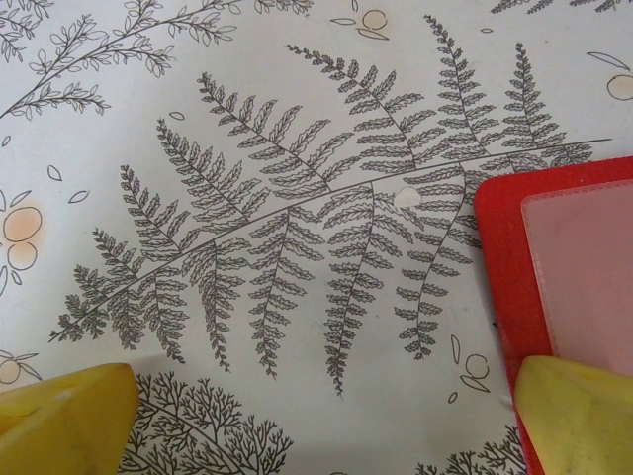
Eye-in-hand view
the red cover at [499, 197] left or right of hand: right
Wrist image vertical direction from the gripper axis for the red cover: up
